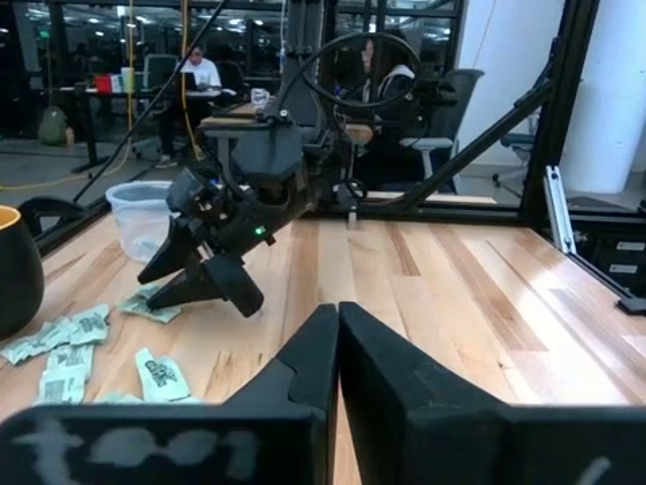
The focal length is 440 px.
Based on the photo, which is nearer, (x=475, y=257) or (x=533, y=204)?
(x=475, y=257)

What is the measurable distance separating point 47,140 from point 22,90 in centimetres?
50.7

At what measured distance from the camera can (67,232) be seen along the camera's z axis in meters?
0.609

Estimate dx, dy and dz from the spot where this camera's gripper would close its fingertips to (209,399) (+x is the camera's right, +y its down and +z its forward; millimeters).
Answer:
(-95, 103, 227)

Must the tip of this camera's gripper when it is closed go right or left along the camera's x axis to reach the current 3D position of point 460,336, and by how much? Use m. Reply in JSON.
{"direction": "right", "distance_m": 0.135}

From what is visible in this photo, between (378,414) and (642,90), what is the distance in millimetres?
5200

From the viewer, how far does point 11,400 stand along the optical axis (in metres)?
0.316

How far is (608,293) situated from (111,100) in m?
4.113

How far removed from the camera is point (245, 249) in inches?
18.05

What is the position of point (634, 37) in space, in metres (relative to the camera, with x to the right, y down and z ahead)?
(2.760, -1.824, 3.987)

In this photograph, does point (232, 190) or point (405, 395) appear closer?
point (405, 395)

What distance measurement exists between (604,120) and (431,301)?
4.685 metres

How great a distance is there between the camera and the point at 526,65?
172.76 inches

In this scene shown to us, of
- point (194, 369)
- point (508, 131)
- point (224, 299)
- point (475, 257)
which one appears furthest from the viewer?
point (508, 131)

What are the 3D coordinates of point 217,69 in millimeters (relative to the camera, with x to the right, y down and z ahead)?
(-928, -1512, 3769)

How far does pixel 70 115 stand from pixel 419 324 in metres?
4.895

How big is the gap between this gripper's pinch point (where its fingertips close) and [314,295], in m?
0.398

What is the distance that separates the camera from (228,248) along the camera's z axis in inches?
17.55

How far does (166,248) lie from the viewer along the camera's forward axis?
47.1 centimetres

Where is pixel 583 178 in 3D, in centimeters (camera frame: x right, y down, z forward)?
(259.1, -63.8, 445.2)

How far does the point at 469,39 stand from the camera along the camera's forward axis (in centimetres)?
437.2

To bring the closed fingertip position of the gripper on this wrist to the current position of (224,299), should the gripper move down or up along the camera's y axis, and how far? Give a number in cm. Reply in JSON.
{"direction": "down", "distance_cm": 3.9}

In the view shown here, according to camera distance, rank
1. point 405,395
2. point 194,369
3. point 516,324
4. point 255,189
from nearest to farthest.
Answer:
1. point 405,395
2. point 194,369
3. point 255,189
4. point 516,324

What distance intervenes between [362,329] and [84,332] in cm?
38.9

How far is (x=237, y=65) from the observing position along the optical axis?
383.5cm

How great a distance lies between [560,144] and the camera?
0.757 meters

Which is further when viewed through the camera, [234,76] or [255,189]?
[234,76]
